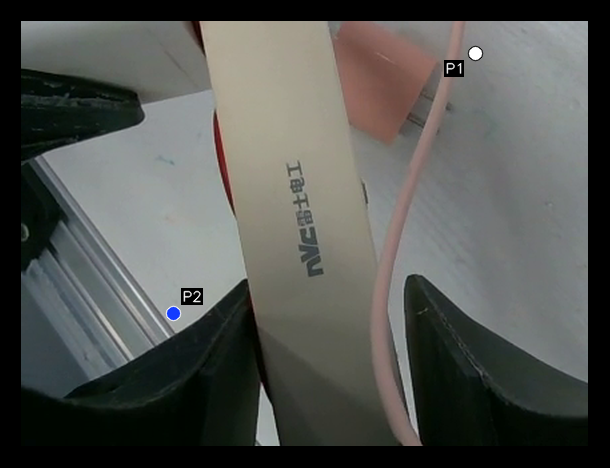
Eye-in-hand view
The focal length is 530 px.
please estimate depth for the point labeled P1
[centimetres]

22.2

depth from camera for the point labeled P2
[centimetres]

34.9

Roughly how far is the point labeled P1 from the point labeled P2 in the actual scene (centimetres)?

24.1

